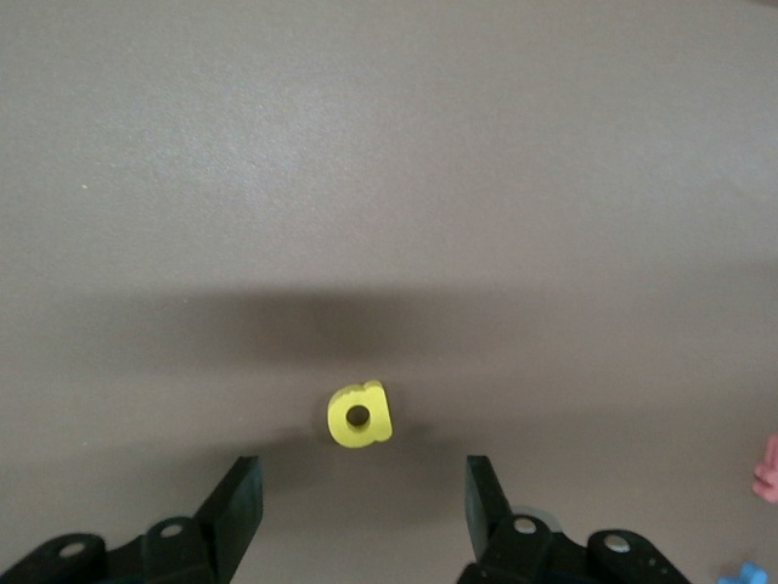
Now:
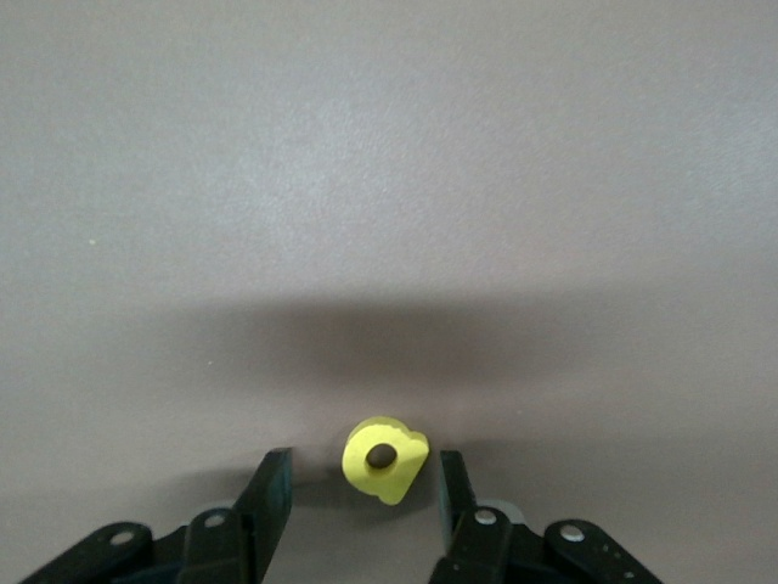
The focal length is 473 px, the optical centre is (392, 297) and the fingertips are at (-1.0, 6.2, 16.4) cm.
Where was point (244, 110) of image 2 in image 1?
[231, 88]
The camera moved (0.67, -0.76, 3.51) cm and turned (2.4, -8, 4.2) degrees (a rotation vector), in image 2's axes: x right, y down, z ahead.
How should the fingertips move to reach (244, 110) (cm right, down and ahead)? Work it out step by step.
In image 1: (231, 88)
Lens distortion: small
Corrected for the turn = (231, 88) rotated by (-2.4, 8, -4.2) degrees = (291, 128)
Parallax in x = 291 - 244 = 47 px
Pixels from centre = 291 - 392 = -101 px
Depth = (focal length · move right - pixels from centre · move ahead) / parallax = (473 · 0.67 - (-101) · 3.51) / 47 = (316.91 - (-354.51)) / 47 = 671.42 / 47 = 14.3 cm
Right of the camera = (x - centre x) · depth / focal length = (244 - 392) · 14.3 / 473 = -4.5 cm
Down from the camera = (y - centre y) · depth / focal length = (110 - 297) · 14.3 / 473 = -5.7 cm
Offset = (right, down, depth) - fingertips = (-4.5, -5.7, 14.3) - (-1.0, 6.2, 16.4) = (-3.5, -11.9, -2.1) cm
Between the fingers? no
